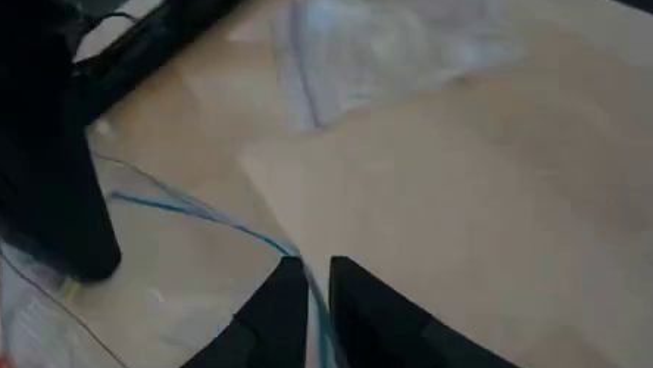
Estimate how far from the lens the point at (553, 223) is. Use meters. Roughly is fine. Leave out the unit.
0.25

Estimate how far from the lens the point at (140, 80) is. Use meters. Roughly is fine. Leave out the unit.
0.47

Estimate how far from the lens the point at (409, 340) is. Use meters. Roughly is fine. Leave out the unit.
0.07

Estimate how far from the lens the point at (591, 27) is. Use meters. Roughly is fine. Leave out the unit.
0.30

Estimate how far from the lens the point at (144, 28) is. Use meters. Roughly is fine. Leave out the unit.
0.48

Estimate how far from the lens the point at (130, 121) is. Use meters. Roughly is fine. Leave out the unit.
0.44

